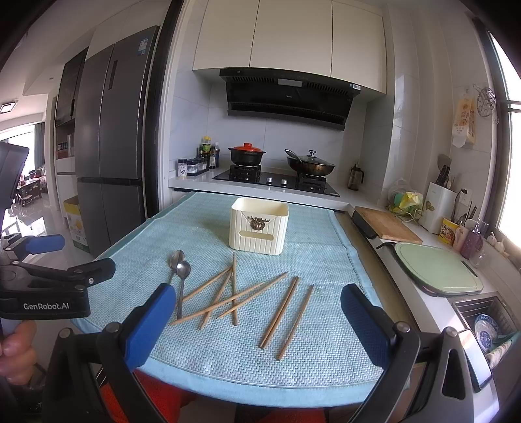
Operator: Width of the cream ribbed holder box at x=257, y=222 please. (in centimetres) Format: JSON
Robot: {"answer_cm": 15.9}
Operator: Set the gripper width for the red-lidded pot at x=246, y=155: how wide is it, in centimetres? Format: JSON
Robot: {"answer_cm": 21.2}
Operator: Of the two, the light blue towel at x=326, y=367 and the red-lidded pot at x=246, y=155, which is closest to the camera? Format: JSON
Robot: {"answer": "light blue towel"}
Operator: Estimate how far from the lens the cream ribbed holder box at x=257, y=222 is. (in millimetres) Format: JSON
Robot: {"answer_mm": 550}
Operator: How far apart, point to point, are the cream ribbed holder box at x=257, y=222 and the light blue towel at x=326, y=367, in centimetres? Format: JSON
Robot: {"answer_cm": 39.9}
